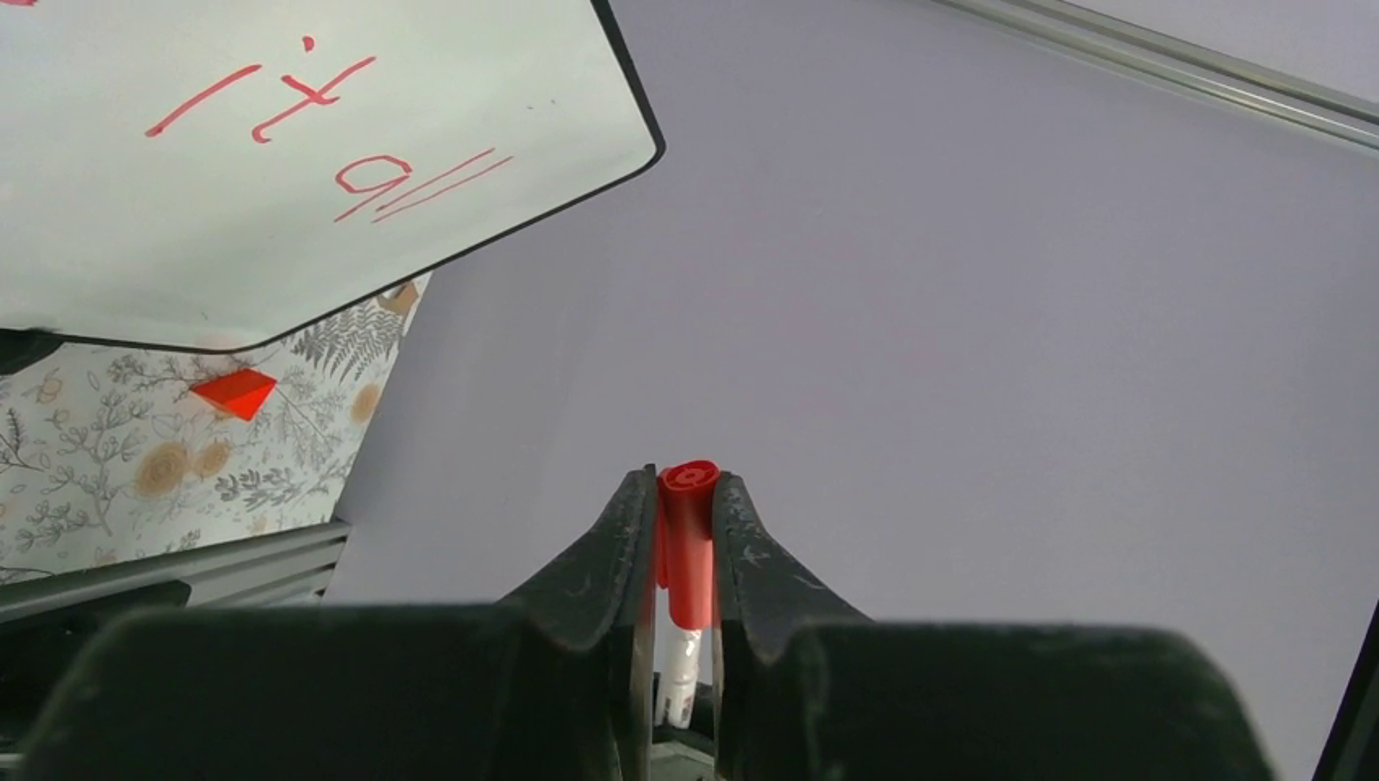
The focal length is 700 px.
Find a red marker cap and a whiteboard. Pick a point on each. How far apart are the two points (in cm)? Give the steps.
Red marker cap: at (687, 480), depth ≈ 13.1 cm
Whiteboard: at (265, 153), depth ≈ 25.3 cm
Gap across the image ≈ 18.7 cm
Depth gap = 25.3 - 13.1 = 12.2 cm
Total distance = √(gap across the image² + depth gap²) = √(18.7² + 12.2²) = 22.3 cm
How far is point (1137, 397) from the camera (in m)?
0.677
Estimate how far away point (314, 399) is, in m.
0.579
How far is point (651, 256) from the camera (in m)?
0.719
